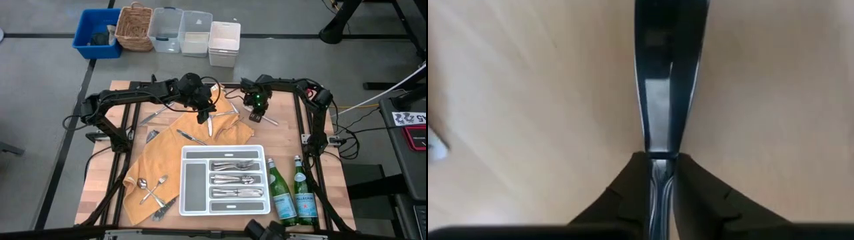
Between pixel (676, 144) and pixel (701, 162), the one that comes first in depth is pixel (676, 144).
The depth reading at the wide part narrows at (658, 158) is 0.101 m.
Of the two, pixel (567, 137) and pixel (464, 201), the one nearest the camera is pixel (567, 137).
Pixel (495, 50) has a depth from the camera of 0.095 m.
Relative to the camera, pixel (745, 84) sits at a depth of 0.100 m.
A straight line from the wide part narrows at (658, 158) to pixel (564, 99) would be 0.041 m long.
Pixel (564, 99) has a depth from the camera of 0.105 m.
